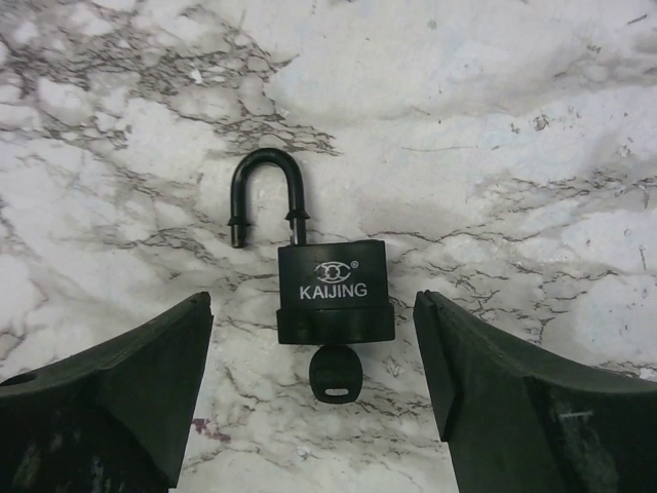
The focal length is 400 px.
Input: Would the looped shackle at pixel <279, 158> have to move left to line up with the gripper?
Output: No.
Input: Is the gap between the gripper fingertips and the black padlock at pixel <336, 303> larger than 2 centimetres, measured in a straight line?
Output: Yes.
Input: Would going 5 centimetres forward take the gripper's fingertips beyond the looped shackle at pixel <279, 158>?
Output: No.
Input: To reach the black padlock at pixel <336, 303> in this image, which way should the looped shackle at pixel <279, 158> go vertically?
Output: Down.
